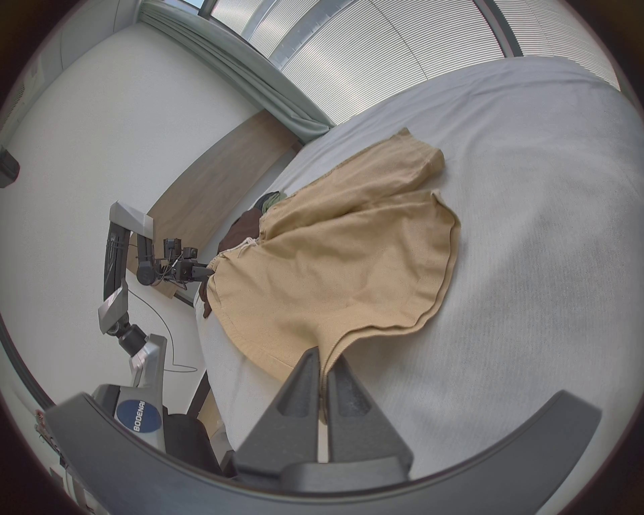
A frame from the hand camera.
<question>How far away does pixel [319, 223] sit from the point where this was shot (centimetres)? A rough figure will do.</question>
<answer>25cm</answer>
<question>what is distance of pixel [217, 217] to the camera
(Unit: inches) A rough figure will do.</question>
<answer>37in</answer>
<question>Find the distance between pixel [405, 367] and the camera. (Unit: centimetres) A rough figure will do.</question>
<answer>10cm</answer>
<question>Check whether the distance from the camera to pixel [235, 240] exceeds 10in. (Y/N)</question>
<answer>Y</answer>
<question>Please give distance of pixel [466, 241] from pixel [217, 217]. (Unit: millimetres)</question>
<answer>1144mm</answer>
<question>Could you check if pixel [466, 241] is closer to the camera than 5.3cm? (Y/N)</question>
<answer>N</answer>
